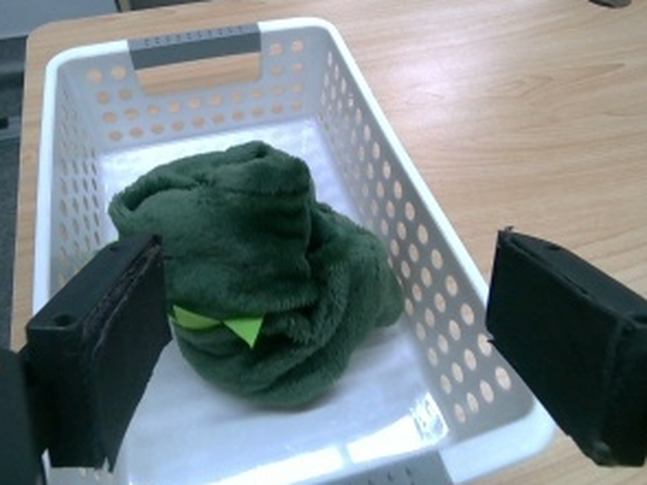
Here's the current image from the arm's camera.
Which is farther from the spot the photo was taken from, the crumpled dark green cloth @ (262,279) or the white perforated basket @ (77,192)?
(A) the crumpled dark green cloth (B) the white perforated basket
B
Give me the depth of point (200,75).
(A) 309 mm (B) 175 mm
A
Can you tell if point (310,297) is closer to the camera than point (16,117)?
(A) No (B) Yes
B
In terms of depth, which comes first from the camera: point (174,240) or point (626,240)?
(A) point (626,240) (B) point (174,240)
B
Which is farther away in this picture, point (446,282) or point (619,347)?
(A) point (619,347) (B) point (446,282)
B
